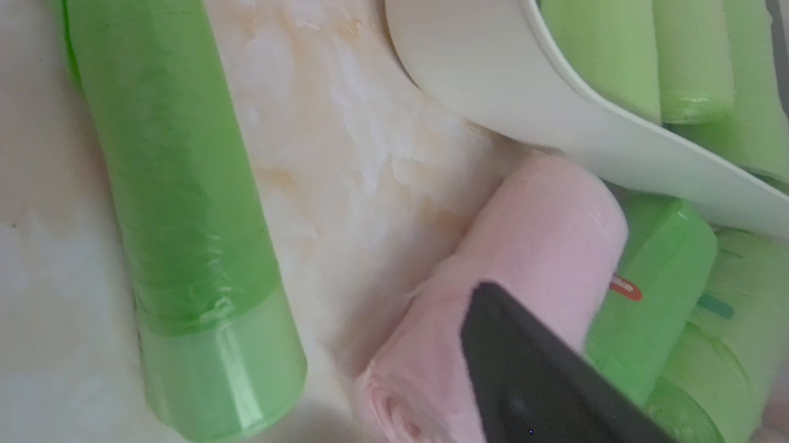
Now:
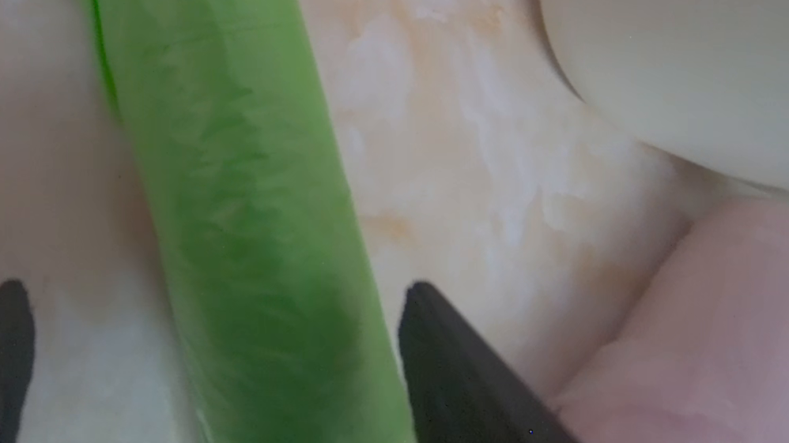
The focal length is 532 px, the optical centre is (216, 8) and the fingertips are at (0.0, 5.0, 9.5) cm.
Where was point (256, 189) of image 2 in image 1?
[174, 115]
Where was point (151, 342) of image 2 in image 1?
[102, 253]
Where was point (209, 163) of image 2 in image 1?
[142, 98]
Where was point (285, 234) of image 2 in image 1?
[193, 144]
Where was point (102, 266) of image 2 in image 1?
[65, 196]
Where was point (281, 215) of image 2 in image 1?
[191, 133]
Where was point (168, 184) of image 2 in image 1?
[115, 116]
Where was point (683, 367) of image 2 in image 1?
[480, 266]
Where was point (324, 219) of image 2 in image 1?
[221, 140]
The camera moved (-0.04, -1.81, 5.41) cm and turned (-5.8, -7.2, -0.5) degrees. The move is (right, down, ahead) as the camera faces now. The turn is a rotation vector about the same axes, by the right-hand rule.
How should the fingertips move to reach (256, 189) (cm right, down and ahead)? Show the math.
Same point in image 1: (174, 115)
Lens distortion: small
Corrected for the turn = (174, 115) rotated by (5.8, 7.2, 0.5) degrees = (240, 60)
Shift in y = 60 - 189 = -129 px
Pixels from centre = 60 - 8 = 52 px
Depth = (focal length * move down - pixels from centre * move ahead) / shift = (532 * (-1.81) - 52 * 5.41) / (-129) = (-962.92 - 281.32) / (-129) = -1244.24 / (-129) = 9.6 cm
Right of the camera ~ 0.7 cm
Down from the camera ~ 3.1 cm
Offset = (right, down, depth) - fingertips = (0.7, 3.1, 9.6) - (0.0, 5.0, 9.5) = (0.7, -1.9, 0.1) cm
Would the fingertips close on that exact spot? maybe
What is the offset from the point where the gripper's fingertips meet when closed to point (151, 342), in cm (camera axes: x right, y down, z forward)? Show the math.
Same point in image 1: (102, 253)
Lens distortion: small
Corrected for the turn = (102, 253) rotated by (5.8, 7.2, 0.5) degrees = (172, 186)
Shift in y = 186 - 342 = -156 px
Pixels from centre = 186 - 8 = 178 px
Depth = (focal length * move down - pixels from centre * move ahead) / shift = (532 * (-1.81) - 178 * 5.41) / (-156) = (-962.92 - 962.98) / (-156) = -1925.9 / (-156) = 12.3 cm
Right of the camera ~ -1.5 cm
Down from the camera ~ 7.2 cm
Offset = (right, down, depth) - fingertips = (-1.5, 7.2, 12.3) - (0.0, 5.0, 9.5) = (-1.5, 2.2, 2.8) cm
Would the fingertips close on that exact spot? no
